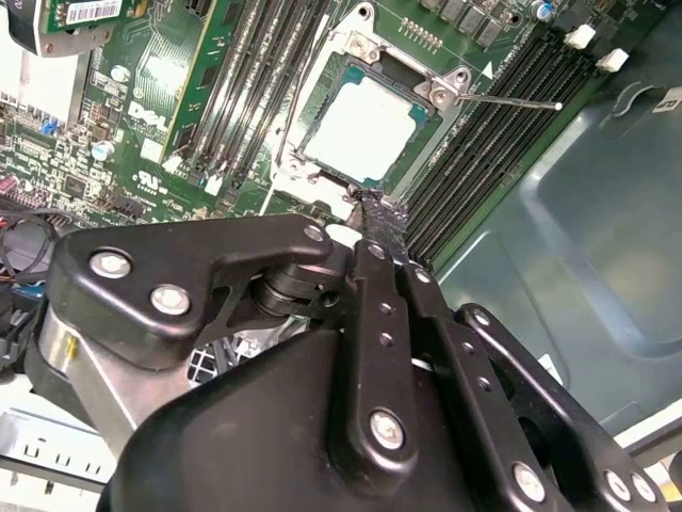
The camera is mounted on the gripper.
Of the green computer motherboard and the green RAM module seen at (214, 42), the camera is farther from the green computer motherboard.
